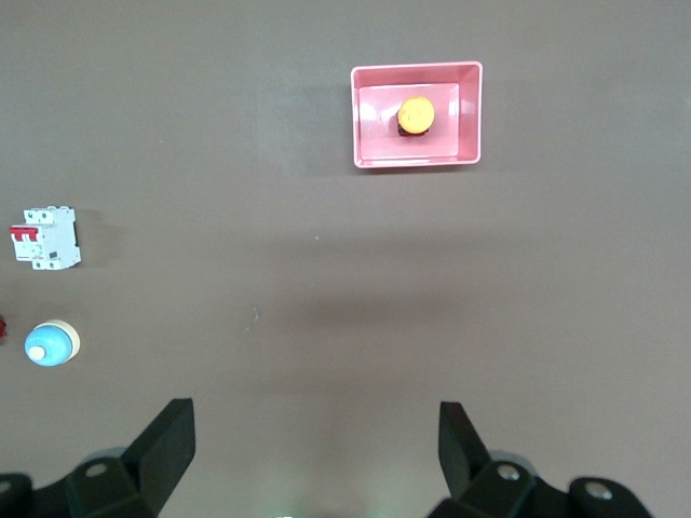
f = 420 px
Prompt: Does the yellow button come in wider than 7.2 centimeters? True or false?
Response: False

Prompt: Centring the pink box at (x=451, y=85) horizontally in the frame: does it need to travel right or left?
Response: left

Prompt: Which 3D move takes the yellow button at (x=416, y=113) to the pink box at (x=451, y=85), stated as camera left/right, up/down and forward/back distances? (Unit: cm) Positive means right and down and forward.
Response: [6, -6, 7]

